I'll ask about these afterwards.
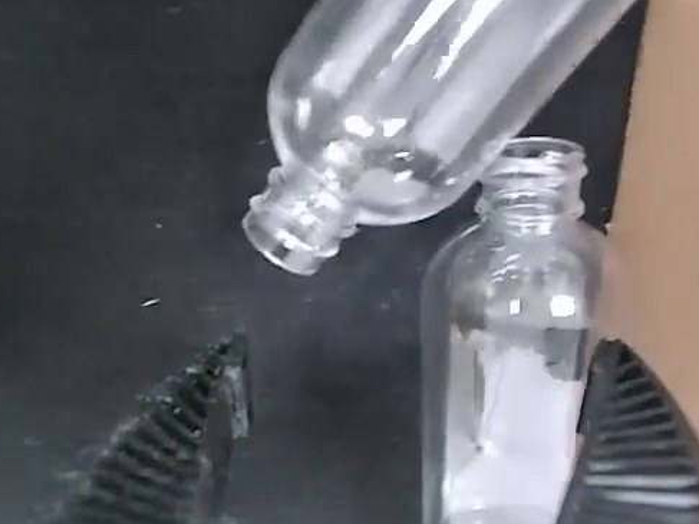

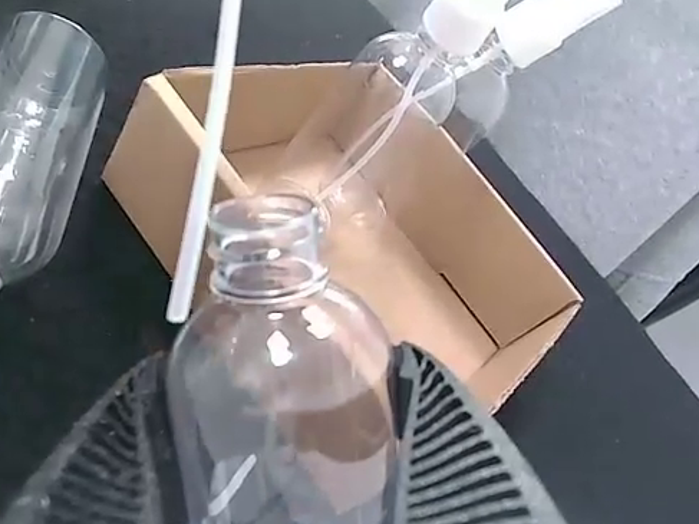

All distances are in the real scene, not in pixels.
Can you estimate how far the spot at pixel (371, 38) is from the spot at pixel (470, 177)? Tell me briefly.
They're about 0.185 m apart.
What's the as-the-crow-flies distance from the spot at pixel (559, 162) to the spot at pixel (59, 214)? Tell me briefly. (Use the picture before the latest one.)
Best guess: 0.110 m.
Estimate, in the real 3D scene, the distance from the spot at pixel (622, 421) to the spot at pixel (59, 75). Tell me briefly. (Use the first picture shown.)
That's roughly 0.126 m.
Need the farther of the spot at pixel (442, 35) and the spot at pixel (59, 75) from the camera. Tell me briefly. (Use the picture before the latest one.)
The spot at pixel (59, 75) is farther.
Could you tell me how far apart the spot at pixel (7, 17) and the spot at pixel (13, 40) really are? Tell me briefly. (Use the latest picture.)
Roughly 0.069 m in a straight line.
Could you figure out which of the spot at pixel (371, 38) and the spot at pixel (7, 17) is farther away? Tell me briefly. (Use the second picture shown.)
Looks like the spot at pixel (371, 38).
